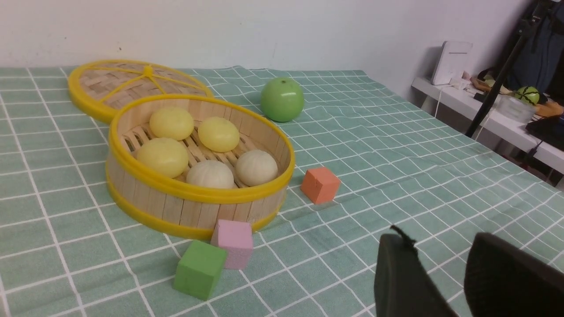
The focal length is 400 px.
Q: What's the camera's distance to the buns @ (211, 173), in m? Digits only.
A: 0.427
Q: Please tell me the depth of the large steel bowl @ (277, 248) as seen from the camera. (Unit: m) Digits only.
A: Can't see any large steel bowl
